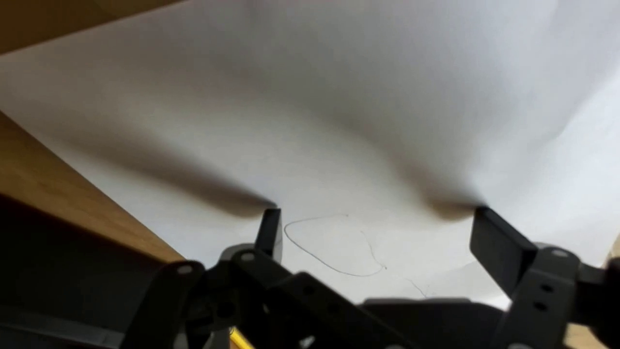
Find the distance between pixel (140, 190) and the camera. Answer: 0.148 m
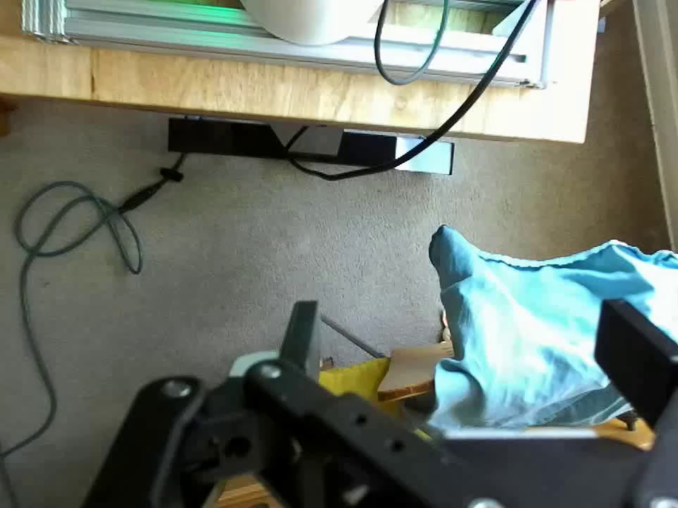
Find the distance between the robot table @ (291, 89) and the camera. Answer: 0.500 m
